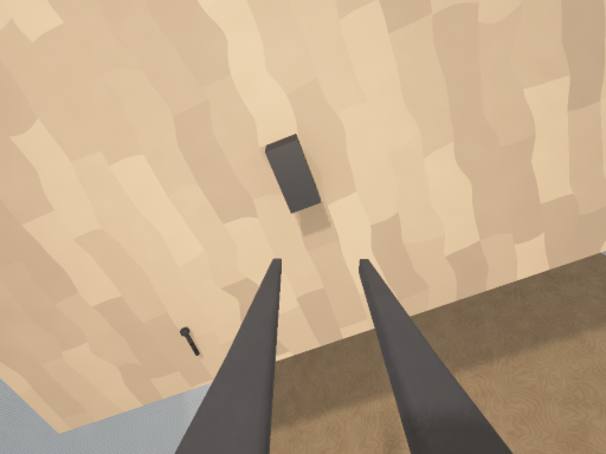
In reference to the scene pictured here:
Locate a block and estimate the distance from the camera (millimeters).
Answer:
(292, 173), 238 millimeters

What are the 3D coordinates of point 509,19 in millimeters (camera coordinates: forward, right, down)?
(225, 125, -125)

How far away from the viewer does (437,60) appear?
0.233 m

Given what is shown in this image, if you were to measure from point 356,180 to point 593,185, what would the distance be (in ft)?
0.580

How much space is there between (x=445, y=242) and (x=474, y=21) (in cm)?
15.1

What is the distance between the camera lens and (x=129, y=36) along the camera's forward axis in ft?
0.714

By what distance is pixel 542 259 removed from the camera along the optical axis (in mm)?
301

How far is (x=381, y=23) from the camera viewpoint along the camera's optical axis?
222mm

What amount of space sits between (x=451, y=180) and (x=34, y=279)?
31.9cm

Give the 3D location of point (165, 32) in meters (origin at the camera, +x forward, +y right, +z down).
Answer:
(0.218, -0.081, -0.114)

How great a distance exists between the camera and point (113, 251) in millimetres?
277

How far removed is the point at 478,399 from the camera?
59.9 centimetres

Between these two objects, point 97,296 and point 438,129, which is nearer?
point 438,129

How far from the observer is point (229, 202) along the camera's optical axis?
265 millimetres

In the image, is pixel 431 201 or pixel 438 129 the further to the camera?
pixel 431 201

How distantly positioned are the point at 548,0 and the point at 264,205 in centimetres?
21.6

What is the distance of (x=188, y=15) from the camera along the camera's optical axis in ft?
0.705

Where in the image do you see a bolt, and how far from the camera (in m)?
[186,333], 0.304 m

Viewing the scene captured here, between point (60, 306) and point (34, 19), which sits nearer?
point (34, 19)
